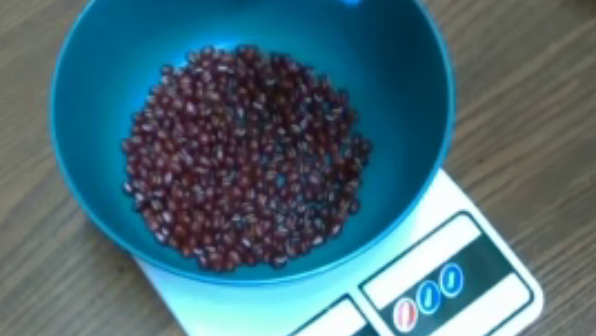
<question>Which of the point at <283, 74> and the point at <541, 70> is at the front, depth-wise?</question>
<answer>The point at <283, 74>.</answer>
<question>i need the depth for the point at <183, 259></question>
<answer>32.6 cm.</answer>
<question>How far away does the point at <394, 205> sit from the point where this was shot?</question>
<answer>31.9 cm.</answer>
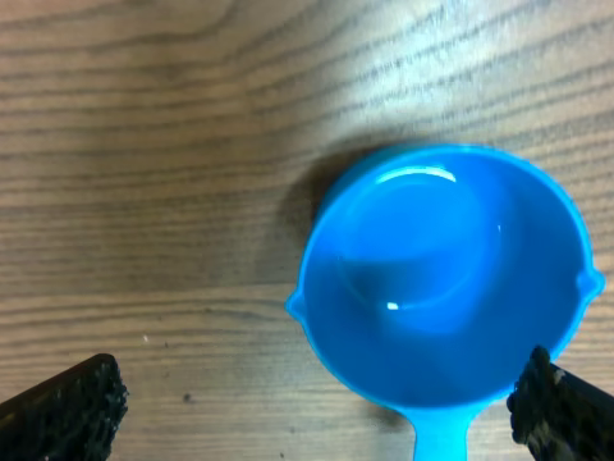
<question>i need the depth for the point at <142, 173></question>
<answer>16.2 cm.</answer>
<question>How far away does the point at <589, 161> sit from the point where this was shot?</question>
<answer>15.2 cm.</answer>
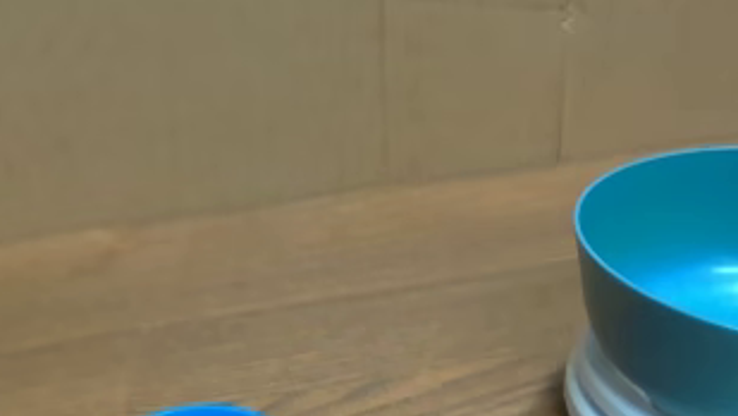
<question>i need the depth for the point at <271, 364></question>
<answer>41.8 cm.</answer>
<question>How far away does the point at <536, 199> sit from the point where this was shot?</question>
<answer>59.8 cm.</answer>
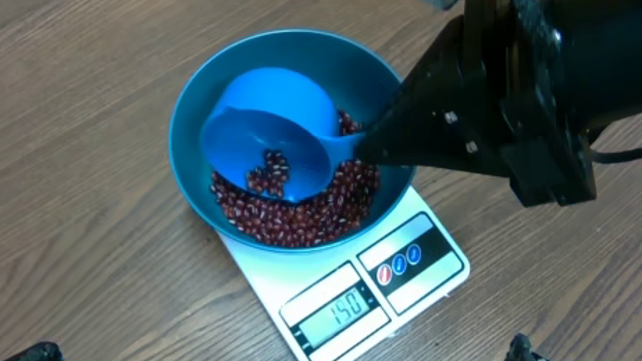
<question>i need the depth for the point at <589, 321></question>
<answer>35.9 cm.</answer>
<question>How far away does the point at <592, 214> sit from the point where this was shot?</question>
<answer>39.7 cm.</answer>
